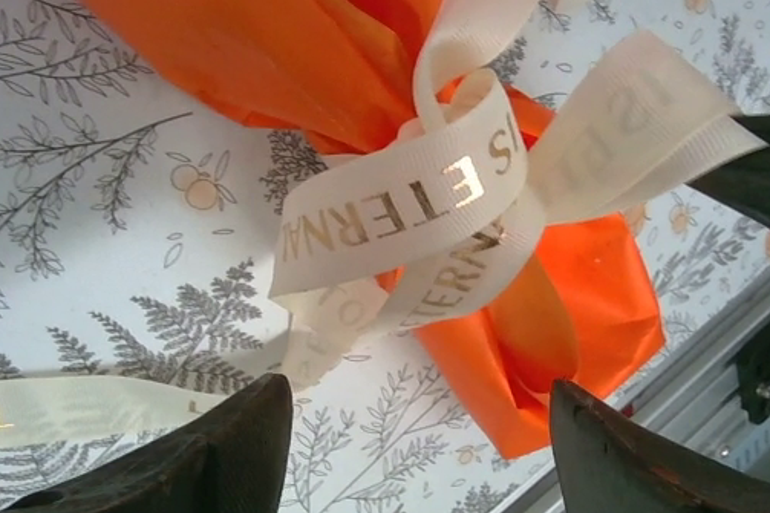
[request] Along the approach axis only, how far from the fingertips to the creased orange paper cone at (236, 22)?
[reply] 5.9 centimetres
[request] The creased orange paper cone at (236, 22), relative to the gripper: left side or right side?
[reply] left
